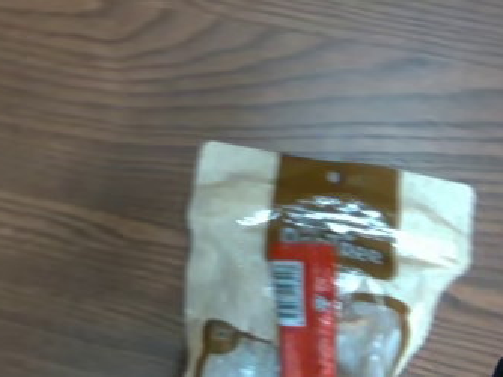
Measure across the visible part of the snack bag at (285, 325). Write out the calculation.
True size ≈ 13.5 cm
Endpoints: (185, 312), (421, 344)
Size in the image = √((421 − 185)² + (344 − 312)²) = 238 px
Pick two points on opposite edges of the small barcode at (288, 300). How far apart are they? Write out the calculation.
True size ≈ 3.2 cm
Endpoints: (287, 261), (289, 324)
Size in the image = √((289 − 287)² + (324 − 261)²) = 63 px
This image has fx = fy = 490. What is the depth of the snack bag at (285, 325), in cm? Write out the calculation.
Depth = focal length × true size ÷ size in the image = 490 × 13.5 ÷ 238 = 27.8 cm
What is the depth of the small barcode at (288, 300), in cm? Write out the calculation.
Depth = focal length × true size ÷ size in the image = 490 × 3.2 ÷ 63 = 24.9 cm
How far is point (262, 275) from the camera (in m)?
0.257
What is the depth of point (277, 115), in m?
0.279
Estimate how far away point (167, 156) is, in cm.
28.4
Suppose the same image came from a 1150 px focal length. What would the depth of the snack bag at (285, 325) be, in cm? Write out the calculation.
Depth = focal length × true size ÷ size in the image = 1150 × 13.5 ÷ 238 = 65.2 cm
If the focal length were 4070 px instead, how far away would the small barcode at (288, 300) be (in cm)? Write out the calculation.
Depth = focal length × true size ÷ size in the image = 4070 × 3.2 ÷ 63 = 206.7 cm
